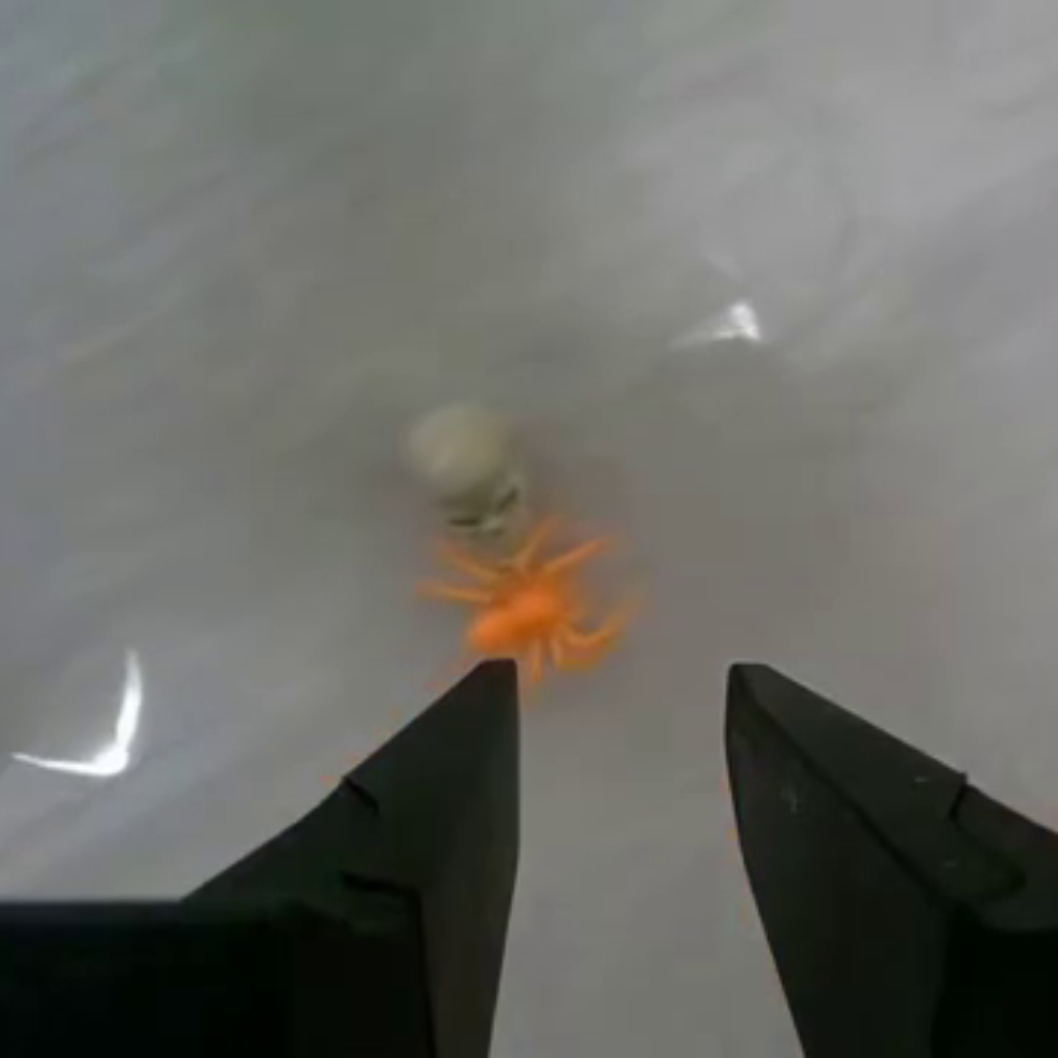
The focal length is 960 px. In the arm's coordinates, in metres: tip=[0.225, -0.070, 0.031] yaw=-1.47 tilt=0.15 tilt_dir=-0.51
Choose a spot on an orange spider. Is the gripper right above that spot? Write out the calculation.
Orange spider: pixel (521, 630)
Where the gripper would land: (587, 609)
Error right in the image ≈ -0.010 m
Error up in the image ≈ -0.003 m
Image right, in the arm's axes = (cos(yaw), sin(yaw)) = (cos(-1.47), sin(-1.47)) = (0.101, -0.995)
Image up, in the arm's axes = (-sin(yaw), cos(yaw)) = (0.995, 0.101)
Move = error right * image right + error up * image up = -0.010 * (0.101, -0.995) + (-0.003) * (0.995, 0.101) = (-0.004, 0.010) m
Goal = tip + move = (0.225, -0.070) + (-0.004, 0.010) = (0.221, -0.060) m
Length of the move = sqrt((-0.004)^2 + 0.010^2) = 0.011 m
Lined up (within 0.02 m)? 0.011 < 0.02, so yes
